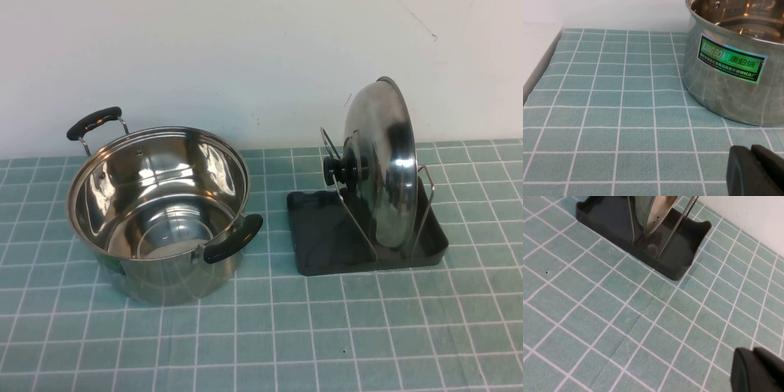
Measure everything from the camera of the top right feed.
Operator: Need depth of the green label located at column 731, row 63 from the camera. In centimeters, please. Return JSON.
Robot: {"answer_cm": 30.4}
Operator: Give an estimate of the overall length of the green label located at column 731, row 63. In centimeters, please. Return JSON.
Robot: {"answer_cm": 8.4}
